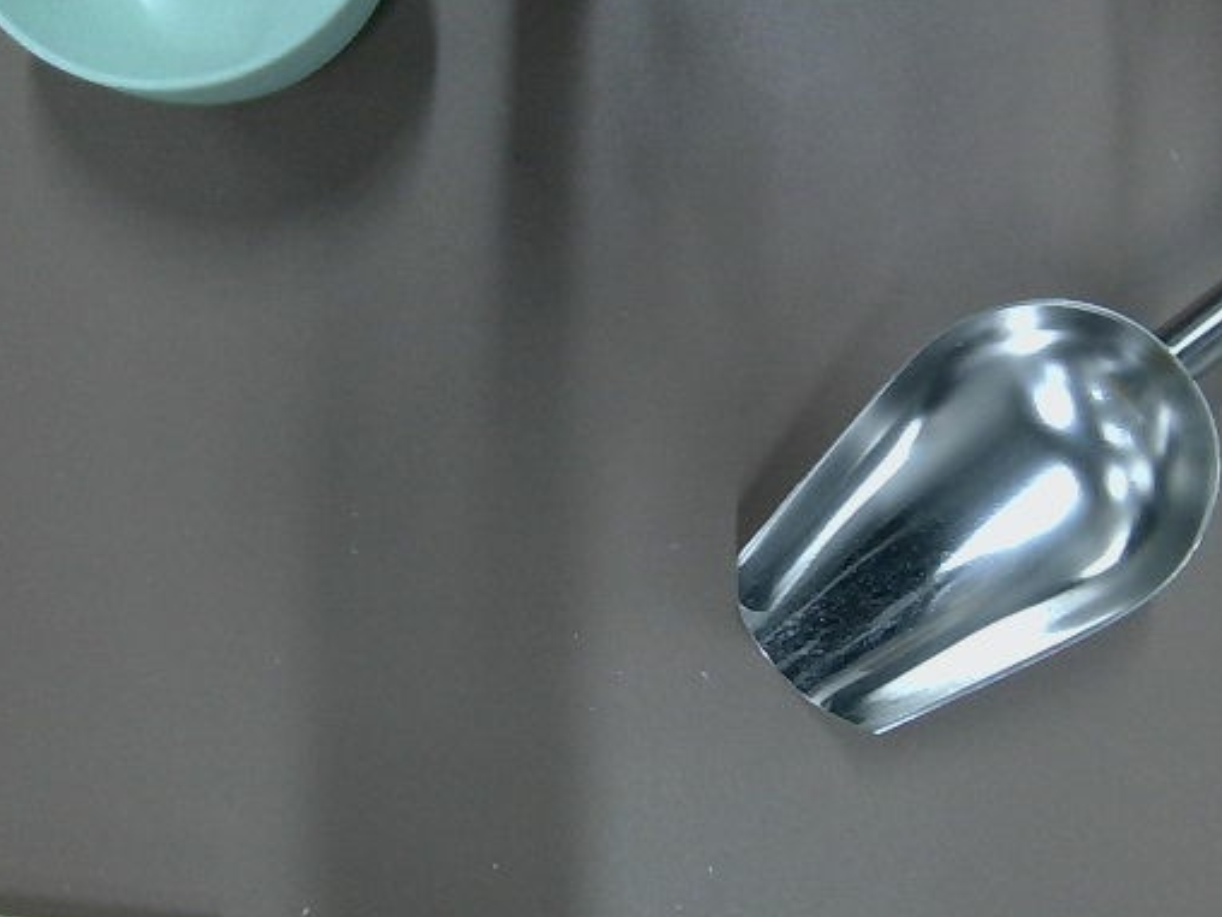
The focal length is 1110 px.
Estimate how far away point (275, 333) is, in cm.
36.7
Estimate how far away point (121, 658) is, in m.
0.369
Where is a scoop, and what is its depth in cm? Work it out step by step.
Location: (980, 513)
Edge pixels: (1052, 300), (1185, 567)
Apparent span = √((1185 − 1052)² + (567 − 300)²) = 298 px
Real span ≈ 8.5 cm
Distance from the camera = focal length × real span / apparent span = 1110 × 8.5 / 298 = 31.7 cm
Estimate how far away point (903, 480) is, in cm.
33.4
